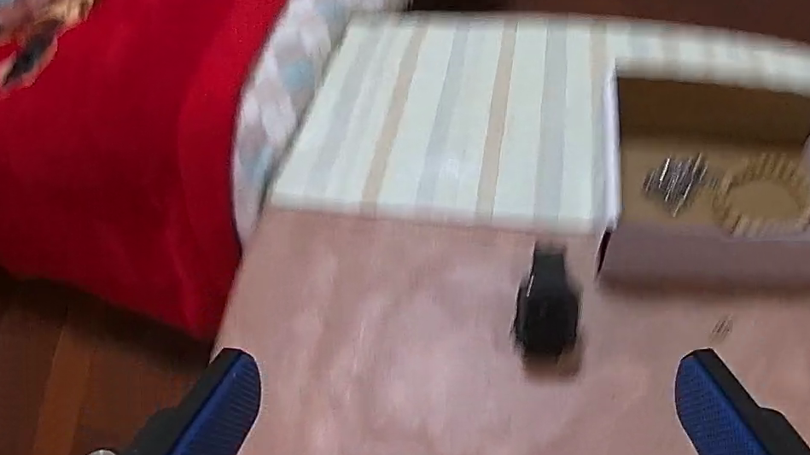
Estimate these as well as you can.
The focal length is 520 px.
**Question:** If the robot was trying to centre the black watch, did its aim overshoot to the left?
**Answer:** yes

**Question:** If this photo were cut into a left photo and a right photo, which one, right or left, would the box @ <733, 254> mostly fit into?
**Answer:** right

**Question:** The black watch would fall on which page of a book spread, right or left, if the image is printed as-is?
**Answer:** right

